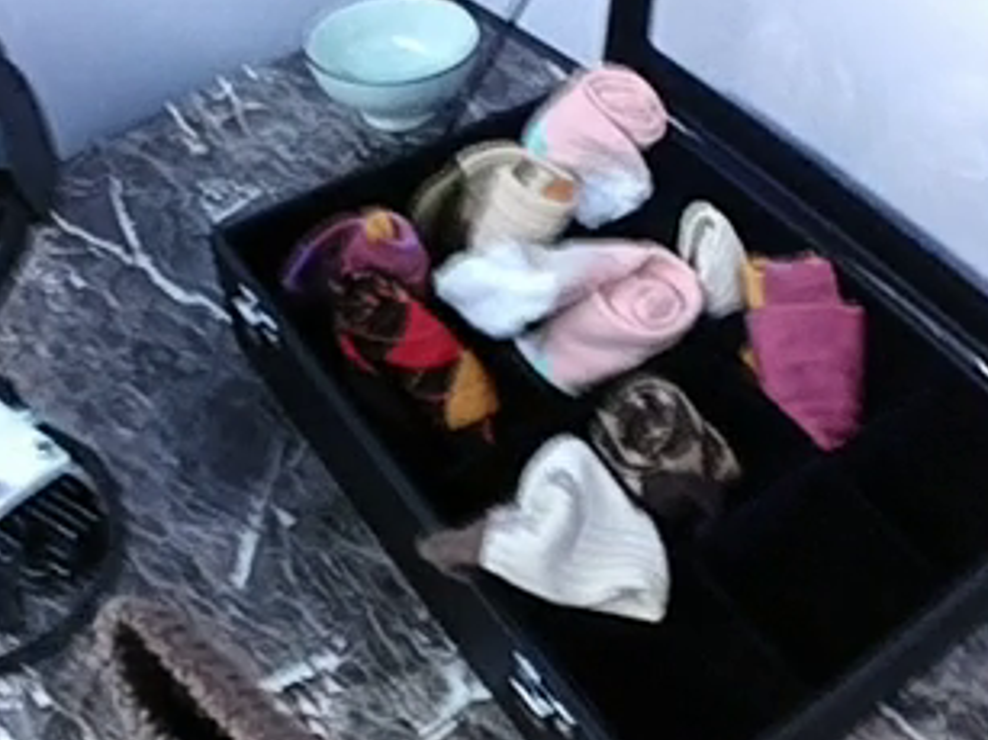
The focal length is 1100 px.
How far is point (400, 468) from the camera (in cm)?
42.8
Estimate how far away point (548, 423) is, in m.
0.469
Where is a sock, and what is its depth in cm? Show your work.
Position in the image: (651, 435)
Edges: (612, 391), (716, 510)
Size in the image = sqrt((716 - 612)**2 + (510 - 391)**2) = 158 px
Actual size ~ 6.3 cm
Distance from the camera = focal length * actual size / size in the image = 1100 * 6.3 / 158 = 43.9 cm
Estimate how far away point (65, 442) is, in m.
0.340
